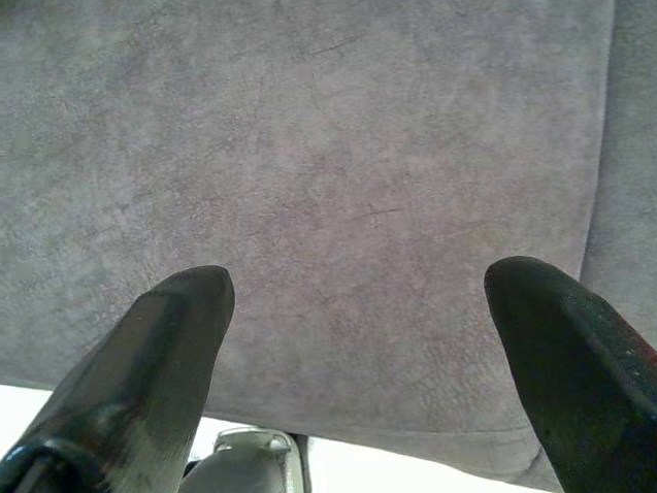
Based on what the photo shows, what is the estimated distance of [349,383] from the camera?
260 mm

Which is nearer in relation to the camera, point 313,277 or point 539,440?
point 539,440

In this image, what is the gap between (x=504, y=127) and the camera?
0.782 ft

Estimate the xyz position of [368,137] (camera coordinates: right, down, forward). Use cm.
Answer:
(2.2, -6.1, 23.1)

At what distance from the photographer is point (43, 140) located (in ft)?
0.78

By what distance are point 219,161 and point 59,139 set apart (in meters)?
0.10

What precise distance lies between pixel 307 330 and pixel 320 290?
0.03 m

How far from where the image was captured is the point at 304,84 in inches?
9.14

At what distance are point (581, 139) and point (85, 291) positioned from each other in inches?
12.24

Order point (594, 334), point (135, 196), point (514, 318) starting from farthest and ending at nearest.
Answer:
point (135, 196), point (514, 318), point (594, 334)

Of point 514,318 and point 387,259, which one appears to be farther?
point 387,259

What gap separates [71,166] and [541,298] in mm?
252

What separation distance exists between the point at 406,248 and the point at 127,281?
6.43 inches

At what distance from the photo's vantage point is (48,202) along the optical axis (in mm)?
240

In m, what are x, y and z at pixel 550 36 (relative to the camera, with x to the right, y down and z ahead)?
(0.135, -0.128, 0.251)

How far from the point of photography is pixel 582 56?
0.25 meters

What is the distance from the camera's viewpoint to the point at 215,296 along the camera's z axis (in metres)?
0.09

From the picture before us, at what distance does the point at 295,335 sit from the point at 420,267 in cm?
8.4

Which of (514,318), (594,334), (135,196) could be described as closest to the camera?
(594,334)

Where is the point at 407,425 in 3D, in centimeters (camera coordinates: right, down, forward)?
(4.9, 11.0, 25.9)

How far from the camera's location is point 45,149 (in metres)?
0.24

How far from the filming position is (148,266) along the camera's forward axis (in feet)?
0.79
